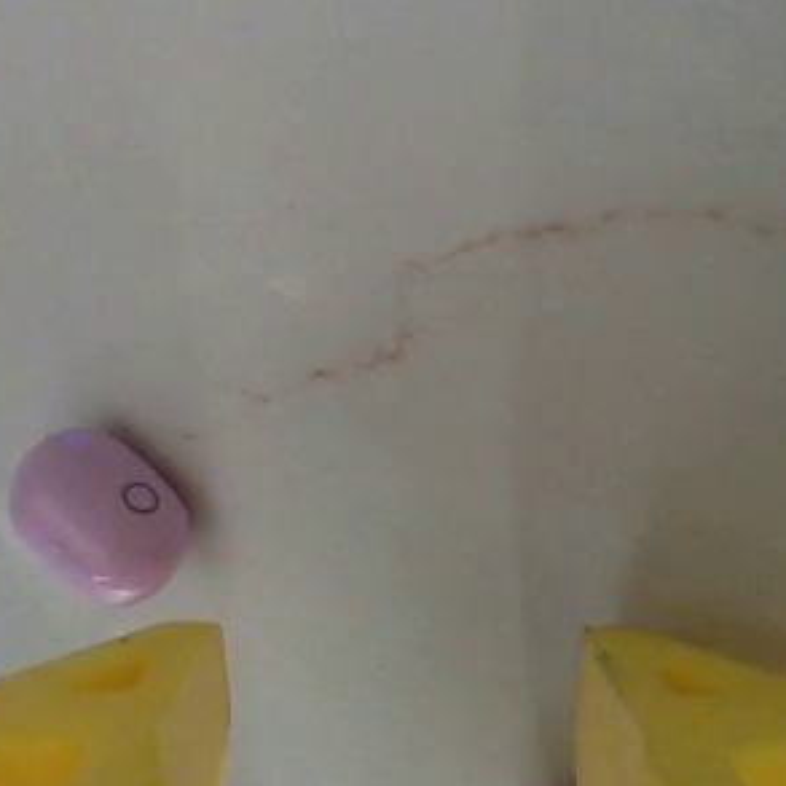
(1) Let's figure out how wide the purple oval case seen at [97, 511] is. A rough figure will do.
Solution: Roughly 2 cm.
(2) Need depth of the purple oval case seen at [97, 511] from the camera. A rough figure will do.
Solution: Roughly 11 cm.
